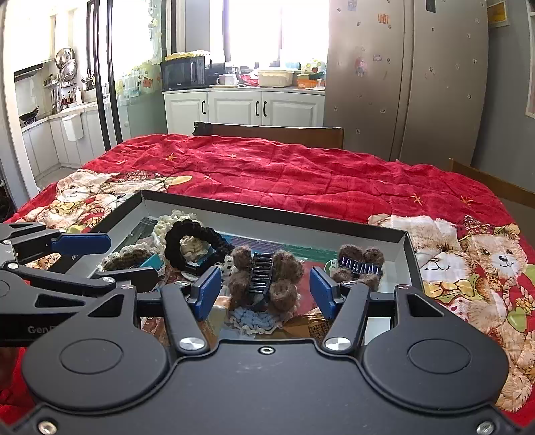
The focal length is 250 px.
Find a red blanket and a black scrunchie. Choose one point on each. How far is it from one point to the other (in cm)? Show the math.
Red blanket: pixel (476, 259), depth ≈ 22.9 cm
Black scrunchie: pixel (186, 227), depth ≈ 21.8 cm
Offset across the image ≈ 34.4 cm
Depth offset = 22.9 - 21.8 = 1.1 cm
Straight-line distance = √(offset across the image² + depth offset²) = √(34.4² + 1.1²) = 34.4 cm
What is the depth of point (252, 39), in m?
1.822
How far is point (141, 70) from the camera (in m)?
1.681
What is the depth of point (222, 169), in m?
0.428
